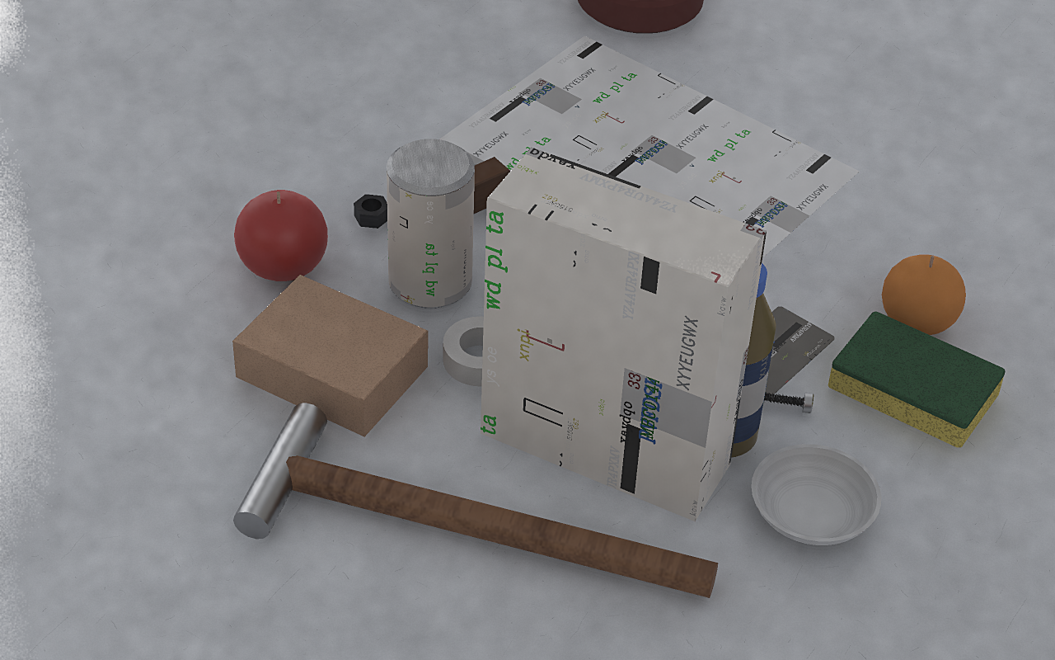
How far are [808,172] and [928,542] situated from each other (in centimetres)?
41.0

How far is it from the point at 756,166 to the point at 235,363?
19.44 inches

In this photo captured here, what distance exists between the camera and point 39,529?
1376mm

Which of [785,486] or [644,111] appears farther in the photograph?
[644,111]

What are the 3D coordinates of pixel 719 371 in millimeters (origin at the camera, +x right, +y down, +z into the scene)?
(126, 27, 1306)

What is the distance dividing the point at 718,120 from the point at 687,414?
18.60 inches

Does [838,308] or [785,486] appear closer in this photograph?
[785,486]

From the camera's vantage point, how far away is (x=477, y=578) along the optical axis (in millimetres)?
1358

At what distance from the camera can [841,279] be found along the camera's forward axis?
159.4 centimetres

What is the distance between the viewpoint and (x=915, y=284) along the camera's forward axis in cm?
151.2

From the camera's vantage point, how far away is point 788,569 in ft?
4.507

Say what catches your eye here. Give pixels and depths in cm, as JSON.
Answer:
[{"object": "sponge", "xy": [916, 379], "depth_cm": 147.5}, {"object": "box", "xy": [616, 329], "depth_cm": 131.9}]

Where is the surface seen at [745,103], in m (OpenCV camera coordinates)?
(0.193, -0.200, 1.758)

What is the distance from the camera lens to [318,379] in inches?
56.55

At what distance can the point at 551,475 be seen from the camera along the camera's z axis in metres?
1.429

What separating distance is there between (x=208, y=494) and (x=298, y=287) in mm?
187

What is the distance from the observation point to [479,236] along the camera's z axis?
5.302 ft

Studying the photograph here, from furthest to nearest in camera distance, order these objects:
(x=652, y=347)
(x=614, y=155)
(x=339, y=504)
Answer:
(x=614, y=155)
(x=339, y=504)
(x=652, y=347)
